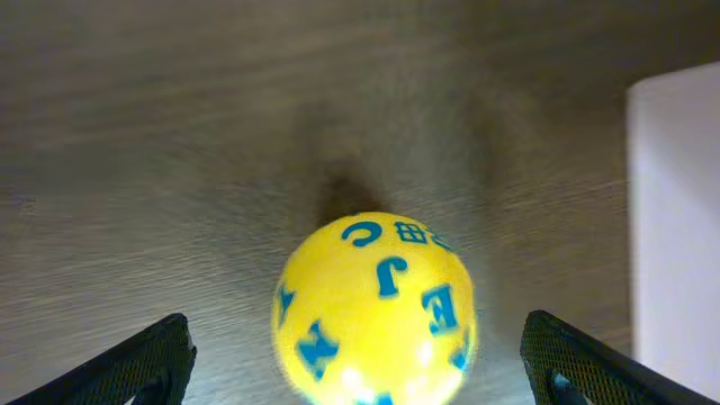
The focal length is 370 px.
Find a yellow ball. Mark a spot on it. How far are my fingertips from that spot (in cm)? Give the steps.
Where the fingertips would meet: pixel (357, 332), depth ≈ 9.5 cm
Yellow ball: pixel (376, 325), depth ≈ 9.0 cm
Ahead = object depth − fingertip depth = 9.0 − 9.5 = -0.5 cm
Right of the fingertips ≈ 0.5 cm
Down from the fingertips ≈ -0.4 cm
Straight-line distance = √(ahead² + right² + down²) = √((-0.5)² + 0.5² + (-0.4)²) = 0.8 cm
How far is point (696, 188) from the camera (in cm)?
12.6
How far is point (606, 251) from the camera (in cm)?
15.8
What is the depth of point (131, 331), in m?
0.152
